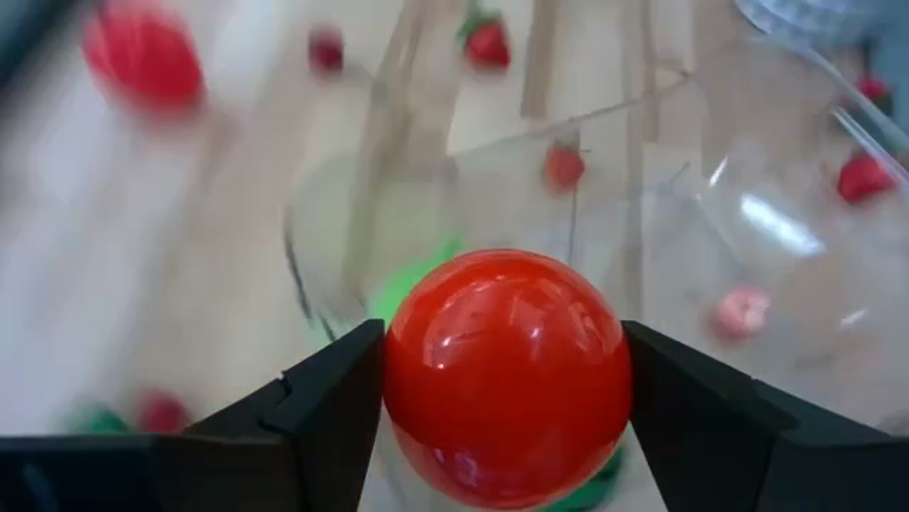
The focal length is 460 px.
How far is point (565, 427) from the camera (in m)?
0.08
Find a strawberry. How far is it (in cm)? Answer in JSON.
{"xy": [867, 179], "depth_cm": 29.8}
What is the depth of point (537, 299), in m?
0.09
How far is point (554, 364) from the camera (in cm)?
8.4
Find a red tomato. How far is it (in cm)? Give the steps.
Pixel: (509, 360)
Endpoints: (385, 379), (629, 379)
Size in the image = 629 − 385 = 244 px
Physical size ≈ 4.9 cm
Distance from the camera = focal length × physical size / size in the image = 460 × 4.9 / 244 = 9.2 cm
